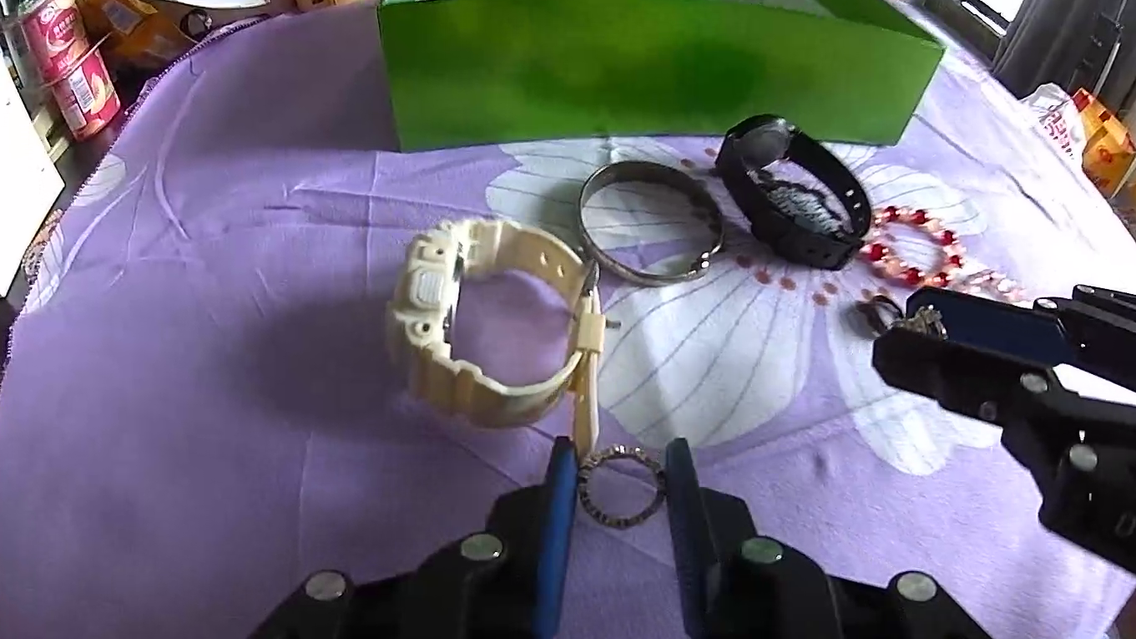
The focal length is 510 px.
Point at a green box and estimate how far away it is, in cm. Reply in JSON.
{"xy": [523, 23], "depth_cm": 16.9}
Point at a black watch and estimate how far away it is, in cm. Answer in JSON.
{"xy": [829, 242], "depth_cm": 18.4}
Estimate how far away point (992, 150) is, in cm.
30.2
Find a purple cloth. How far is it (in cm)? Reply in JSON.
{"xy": [208, 431], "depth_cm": 12.5}
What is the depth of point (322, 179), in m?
0.19
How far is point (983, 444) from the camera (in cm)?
15.9
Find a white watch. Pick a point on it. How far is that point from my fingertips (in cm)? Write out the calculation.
Where the fingertips would meet: pixel (617, 454), depth ≈ 13.1 cm
White watch: pixel (453, 250), depth ≈ 13.4 cm
Forward = object depth − fingertip depth = 13.4 − 13.1 = 0.3 cm
Right of the fingertips ≈ -4.5 cm
Down from the fingertips ≈ -5.4 cm
Straight-line distance = √(forward² + right² + down²) = √(0.3² + (-4.5)² + (-5.4)²) = 7.0 cm
